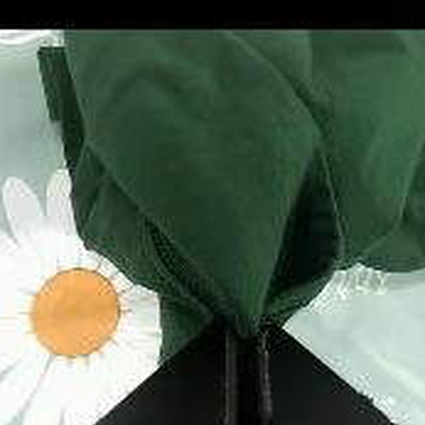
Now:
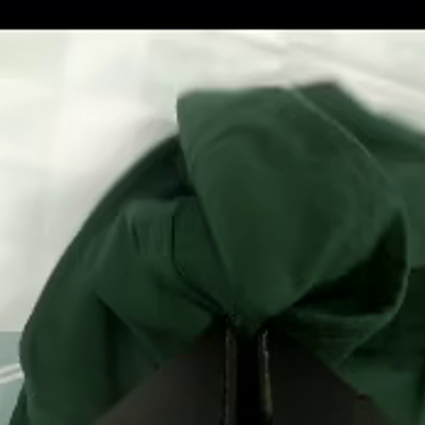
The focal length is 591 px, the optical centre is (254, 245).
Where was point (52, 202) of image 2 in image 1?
out of view
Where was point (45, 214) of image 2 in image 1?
out of view
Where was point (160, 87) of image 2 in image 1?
out of view
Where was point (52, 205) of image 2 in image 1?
out of view
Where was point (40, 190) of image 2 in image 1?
out of view
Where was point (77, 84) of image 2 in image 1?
out of view
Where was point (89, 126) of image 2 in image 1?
out of view
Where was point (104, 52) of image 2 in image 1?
out of view
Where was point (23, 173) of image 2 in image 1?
out of view
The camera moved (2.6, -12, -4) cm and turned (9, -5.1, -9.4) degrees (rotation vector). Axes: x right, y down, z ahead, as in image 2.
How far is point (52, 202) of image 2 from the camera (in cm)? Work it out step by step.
Match in image 1: out of view, so can't triangulate
Depth: about 27.9 cm
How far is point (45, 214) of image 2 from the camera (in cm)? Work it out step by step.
Match in image 1: out of view, so can't triangulate
Depth: about 27.7 cm
